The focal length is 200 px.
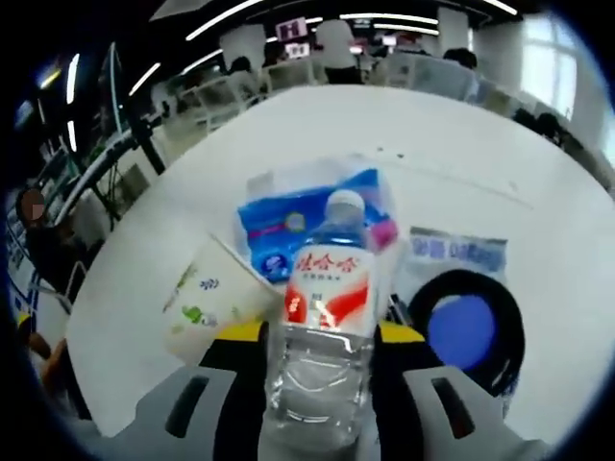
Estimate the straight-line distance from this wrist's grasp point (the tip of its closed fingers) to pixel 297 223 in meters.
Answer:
0.088

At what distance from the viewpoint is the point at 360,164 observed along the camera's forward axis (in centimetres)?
25.4

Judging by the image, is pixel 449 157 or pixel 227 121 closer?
pixel 449 157

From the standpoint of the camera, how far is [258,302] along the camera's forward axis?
0.336 feet

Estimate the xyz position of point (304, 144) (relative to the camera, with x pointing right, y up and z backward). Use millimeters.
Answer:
(-22, 149, -315)

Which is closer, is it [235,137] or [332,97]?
[235,137]

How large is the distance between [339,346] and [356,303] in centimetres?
2.3

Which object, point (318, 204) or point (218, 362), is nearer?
point (218, 362)

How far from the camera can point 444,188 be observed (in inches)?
8.22

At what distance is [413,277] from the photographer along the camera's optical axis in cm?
14.0

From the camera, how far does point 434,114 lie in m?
0.376

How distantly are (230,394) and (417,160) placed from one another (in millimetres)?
307

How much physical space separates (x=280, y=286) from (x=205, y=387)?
0.368 ft

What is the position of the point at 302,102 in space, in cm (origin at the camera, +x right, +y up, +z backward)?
(-4.5, 39.3, -51.4)

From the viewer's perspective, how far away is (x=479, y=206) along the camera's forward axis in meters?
0.183

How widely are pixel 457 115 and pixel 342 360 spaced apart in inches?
23.95

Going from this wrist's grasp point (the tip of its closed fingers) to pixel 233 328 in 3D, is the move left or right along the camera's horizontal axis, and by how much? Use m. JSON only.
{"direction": "left", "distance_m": 0.054}

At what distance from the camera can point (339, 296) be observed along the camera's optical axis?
0.094 metres

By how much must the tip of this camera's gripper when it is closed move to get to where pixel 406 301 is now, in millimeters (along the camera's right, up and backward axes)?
(53, 7, -4)

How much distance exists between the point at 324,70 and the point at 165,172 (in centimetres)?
254.6

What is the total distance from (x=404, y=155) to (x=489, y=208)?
0.143 meters

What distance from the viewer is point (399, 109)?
1.301 ft

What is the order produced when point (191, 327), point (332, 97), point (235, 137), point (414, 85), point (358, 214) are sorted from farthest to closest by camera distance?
point (414, 85) > point (332, 97) > point (235, 137) > point (358, 214) > point (191, 327)

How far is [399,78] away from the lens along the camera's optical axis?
2.034 m

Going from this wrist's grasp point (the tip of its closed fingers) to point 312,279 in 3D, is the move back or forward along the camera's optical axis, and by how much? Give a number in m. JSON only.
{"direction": "back", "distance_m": 0.028}

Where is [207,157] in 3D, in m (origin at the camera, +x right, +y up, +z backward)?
(-0.231, 0.160, -0.360)

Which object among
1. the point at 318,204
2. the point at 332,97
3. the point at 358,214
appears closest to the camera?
the point at 358,214
